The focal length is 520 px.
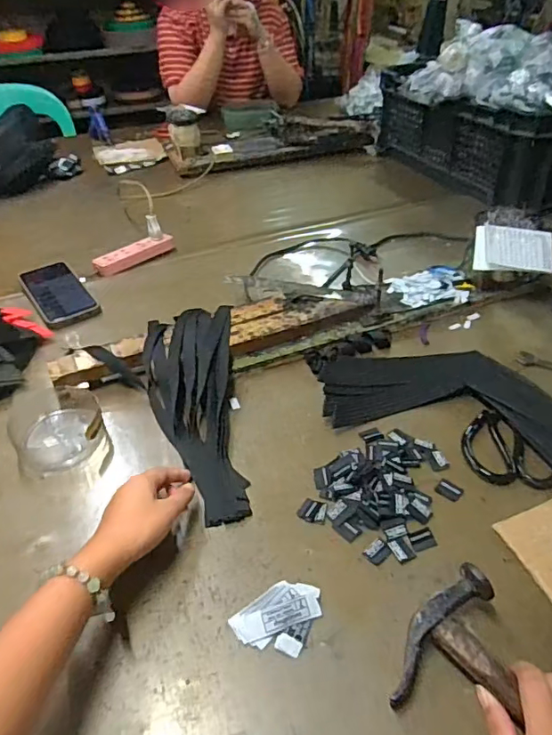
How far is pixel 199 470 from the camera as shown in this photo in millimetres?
571

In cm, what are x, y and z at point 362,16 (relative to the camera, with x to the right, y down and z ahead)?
(33.7, -136.4, 203.5)

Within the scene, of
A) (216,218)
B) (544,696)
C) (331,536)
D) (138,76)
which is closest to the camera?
(544,696)

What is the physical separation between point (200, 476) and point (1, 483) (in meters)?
0.216

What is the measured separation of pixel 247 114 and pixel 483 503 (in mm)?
1376

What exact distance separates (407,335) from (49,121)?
1.565m

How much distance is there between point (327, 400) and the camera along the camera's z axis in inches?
24.60

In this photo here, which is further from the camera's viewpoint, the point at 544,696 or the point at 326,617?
the point at 326,617

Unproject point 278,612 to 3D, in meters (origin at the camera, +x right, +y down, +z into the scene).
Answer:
(0.002, 0.212, 0.452)

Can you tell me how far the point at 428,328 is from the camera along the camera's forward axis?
30.00 inches

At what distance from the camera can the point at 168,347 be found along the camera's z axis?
0.666 m

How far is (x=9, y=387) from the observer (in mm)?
670

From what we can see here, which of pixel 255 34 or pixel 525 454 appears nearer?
pixel 525 454

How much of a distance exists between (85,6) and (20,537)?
7.833ft

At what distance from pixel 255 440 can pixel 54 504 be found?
0.729ft

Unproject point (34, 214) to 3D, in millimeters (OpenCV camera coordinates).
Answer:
(-519, -330, 1125)

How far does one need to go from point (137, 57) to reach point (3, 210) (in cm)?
159.7

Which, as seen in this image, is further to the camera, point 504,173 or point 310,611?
point 504,173

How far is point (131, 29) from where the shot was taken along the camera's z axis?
224.5 cm

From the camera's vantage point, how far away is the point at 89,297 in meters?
0.816

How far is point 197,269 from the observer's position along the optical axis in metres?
0.911

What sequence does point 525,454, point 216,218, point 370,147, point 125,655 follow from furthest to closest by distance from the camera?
point 370,147 → point 216,218 → point 525,454 → point 125,655

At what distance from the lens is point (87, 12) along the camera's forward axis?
216.5cm
